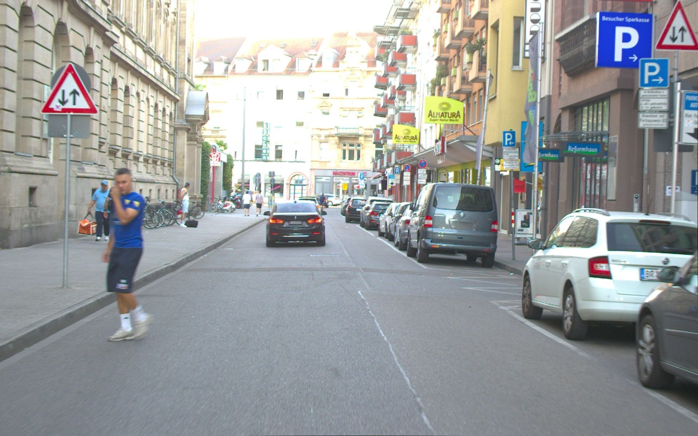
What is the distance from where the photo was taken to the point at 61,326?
13590 millimetres

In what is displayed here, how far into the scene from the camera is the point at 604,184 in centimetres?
3289

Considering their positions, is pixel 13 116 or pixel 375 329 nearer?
pixel 375 329

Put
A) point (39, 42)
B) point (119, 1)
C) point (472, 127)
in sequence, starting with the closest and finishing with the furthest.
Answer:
point (39, 42) → point (119, 1) → point (472, 127)

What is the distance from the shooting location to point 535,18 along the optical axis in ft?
144

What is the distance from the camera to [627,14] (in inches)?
1069

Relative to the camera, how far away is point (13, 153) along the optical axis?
27724 mm

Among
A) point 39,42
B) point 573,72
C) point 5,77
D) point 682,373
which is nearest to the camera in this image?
point 682,373

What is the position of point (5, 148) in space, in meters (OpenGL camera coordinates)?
(-7.60, 1.44, -27.72)

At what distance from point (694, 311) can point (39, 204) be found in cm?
2207

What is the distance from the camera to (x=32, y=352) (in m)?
11.8

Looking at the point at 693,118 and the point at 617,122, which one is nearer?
the point at 693,118

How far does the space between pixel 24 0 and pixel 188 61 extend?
42.6m

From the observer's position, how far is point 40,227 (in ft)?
96.1

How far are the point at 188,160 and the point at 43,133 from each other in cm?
4003

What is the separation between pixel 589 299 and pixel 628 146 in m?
16.6

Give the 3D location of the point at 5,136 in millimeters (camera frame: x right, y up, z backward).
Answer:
(-7583, 1715, -27720)

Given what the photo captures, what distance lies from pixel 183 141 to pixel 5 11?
4261cm

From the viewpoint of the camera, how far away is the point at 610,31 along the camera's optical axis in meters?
27.2

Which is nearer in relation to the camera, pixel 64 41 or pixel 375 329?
pixel 375 329

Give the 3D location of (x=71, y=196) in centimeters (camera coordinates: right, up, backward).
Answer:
(-778, 49, -3529)

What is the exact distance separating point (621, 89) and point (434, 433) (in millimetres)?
23383

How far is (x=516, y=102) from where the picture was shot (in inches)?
1720
